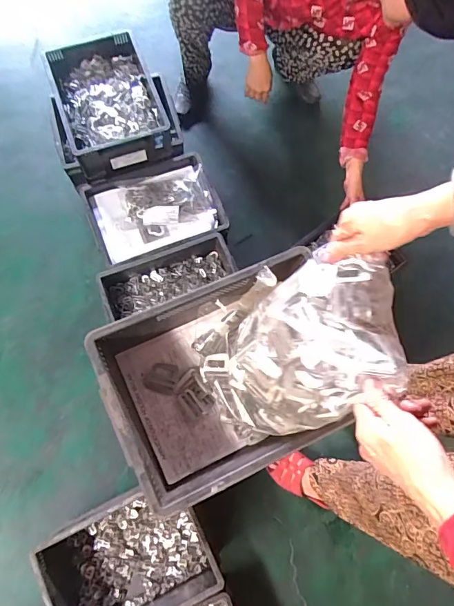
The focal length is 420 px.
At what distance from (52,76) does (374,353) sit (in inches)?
42.61

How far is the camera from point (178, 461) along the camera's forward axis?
0.616 m

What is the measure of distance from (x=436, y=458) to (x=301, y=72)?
4.445 ft

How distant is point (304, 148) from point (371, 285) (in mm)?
1113

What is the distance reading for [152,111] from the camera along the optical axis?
1068mm

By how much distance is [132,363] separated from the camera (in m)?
0.648

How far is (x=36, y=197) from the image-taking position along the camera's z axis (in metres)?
1.346

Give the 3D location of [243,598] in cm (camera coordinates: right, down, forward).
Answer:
(4.3, 74.7, 106.0)

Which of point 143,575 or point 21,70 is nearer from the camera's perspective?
point 143,575

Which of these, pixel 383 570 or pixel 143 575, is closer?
pixel 143 575

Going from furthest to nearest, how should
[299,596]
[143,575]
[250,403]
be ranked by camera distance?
[299,596], [143,575], [250,403]

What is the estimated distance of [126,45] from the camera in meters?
1.080

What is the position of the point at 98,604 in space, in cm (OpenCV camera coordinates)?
(-29.3, 68.6, 95.3)

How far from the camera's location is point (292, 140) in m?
1.432

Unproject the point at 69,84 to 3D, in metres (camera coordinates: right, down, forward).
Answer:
(-0.408, -0.565, 1.083)

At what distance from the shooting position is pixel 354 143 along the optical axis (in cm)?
121.0

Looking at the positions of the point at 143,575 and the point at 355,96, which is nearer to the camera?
the point at 143,575

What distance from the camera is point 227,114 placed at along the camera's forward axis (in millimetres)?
1499

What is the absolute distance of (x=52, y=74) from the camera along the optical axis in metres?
1.066

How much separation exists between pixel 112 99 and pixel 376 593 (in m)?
1.450

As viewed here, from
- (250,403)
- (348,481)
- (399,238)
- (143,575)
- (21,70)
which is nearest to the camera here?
(399,238)

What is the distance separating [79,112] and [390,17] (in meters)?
0.802

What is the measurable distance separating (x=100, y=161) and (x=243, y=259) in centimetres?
51.5
